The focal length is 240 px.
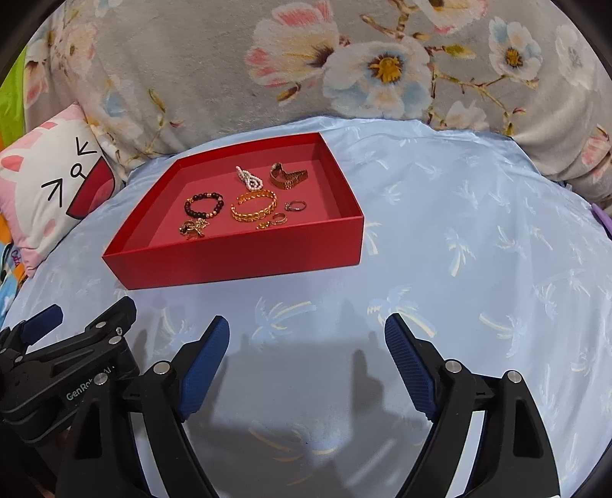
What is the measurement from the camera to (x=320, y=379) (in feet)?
0.437

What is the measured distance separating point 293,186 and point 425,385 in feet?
0.930

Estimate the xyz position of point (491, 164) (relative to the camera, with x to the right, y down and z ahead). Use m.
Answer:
(0.320, -0.162, 0.296)

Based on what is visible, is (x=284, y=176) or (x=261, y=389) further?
(x=284, y=176)

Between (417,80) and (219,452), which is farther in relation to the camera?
(417,80)

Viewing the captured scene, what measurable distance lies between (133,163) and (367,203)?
596 millimetres

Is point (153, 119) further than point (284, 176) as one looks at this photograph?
Yes

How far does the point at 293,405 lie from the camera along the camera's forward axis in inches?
4.79

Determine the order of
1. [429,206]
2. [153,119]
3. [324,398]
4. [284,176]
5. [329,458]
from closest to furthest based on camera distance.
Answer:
1. [329,458]
2. [324,398]
3. [429,206]
4. [284,176]
5. [153,119]

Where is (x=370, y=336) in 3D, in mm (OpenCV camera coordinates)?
(43, 53, 152)

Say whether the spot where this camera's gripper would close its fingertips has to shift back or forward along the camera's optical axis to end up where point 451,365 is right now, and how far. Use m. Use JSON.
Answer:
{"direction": "back", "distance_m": 0.060}

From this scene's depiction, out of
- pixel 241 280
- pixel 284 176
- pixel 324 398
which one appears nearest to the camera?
pixel 324 398

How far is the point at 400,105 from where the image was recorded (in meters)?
0.390

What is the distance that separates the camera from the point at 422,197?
0.852ft

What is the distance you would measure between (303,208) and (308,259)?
0.312 ft

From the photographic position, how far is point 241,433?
4.26 inches

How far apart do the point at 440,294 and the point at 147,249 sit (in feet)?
0.790

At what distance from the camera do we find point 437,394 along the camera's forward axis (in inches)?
2.41

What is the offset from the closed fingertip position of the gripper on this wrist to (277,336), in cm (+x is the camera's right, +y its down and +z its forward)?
(-2.2, 1.8, 2.9)

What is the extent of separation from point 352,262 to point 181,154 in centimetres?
46.3

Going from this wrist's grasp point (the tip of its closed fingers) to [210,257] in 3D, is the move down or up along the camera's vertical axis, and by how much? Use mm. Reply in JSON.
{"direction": "up", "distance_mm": 37}

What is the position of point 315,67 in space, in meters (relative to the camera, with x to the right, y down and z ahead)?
(0.015, -0.354, 0.337)

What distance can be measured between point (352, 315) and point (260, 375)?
77mm

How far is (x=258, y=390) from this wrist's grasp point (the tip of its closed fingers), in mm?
56

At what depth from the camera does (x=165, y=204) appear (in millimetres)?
293

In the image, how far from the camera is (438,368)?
0.231ft

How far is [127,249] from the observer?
0.675ft
